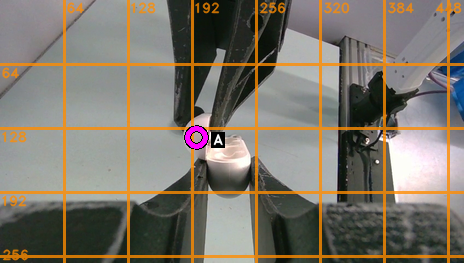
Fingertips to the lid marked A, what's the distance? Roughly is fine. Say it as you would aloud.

thirty-four millimetres

